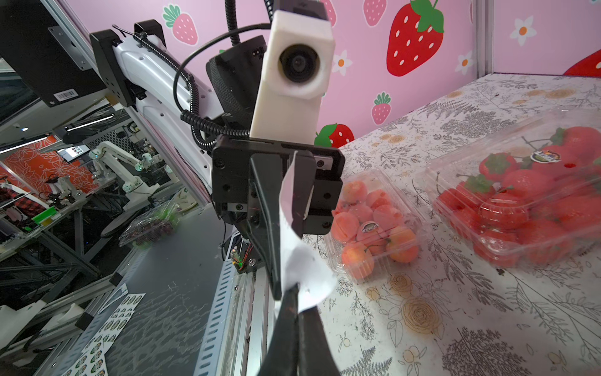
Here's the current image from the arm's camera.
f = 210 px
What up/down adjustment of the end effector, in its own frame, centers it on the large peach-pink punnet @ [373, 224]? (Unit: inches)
Down by 4 in.
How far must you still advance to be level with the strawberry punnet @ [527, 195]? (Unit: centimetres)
15 cm.
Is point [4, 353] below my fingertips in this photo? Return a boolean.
True.
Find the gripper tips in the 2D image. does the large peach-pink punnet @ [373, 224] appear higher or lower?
Higher.
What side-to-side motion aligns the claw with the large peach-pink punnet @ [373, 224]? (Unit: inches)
Right by 4 in.
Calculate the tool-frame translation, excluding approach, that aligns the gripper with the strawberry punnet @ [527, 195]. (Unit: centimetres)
Right by 26 cm, down by 3 cm.
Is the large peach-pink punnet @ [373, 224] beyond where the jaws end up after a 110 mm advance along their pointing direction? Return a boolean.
True
